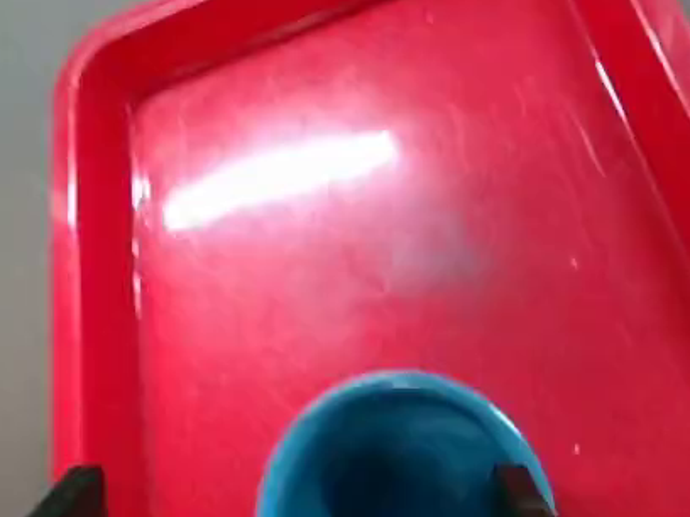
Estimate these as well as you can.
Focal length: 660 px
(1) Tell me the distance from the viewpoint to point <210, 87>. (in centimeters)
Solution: About 32.1 centimeters.
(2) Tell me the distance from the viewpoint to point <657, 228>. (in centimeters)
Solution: About 23.2 centimeters.
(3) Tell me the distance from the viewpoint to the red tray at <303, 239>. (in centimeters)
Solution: About 27.6 centimeters.
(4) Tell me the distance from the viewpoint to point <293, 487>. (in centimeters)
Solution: About 18.3 centimeters.
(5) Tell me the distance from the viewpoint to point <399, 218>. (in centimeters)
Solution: About 26.5 centimeters.
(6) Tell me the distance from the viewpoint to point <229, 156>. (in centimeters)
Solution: About 30.3 centimeters.
